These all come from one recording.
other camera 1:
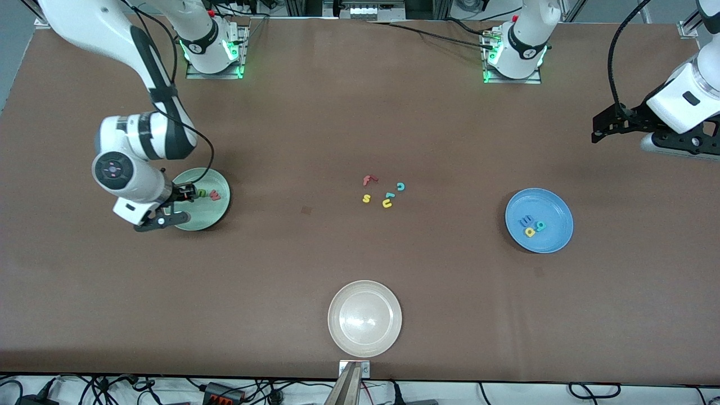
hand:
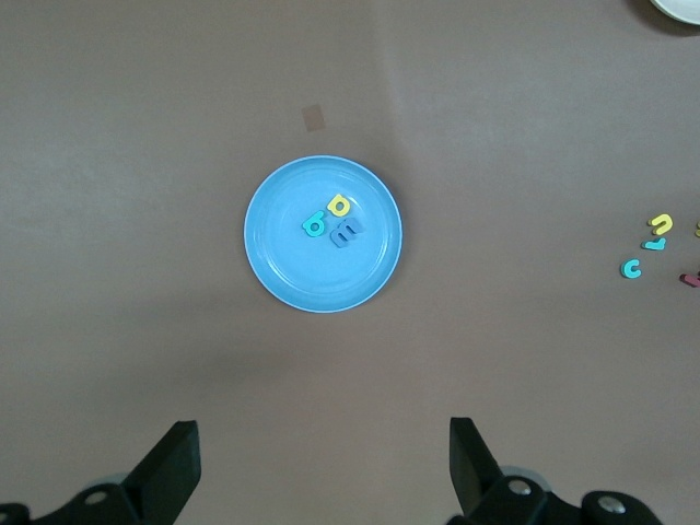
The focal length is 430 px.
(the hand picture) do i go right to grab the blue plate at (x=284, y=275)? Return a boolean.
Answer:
False
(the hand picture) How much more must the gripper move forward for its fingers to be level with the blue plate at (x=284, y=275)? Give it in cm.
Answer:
39.5 centimeters along the approach axis.
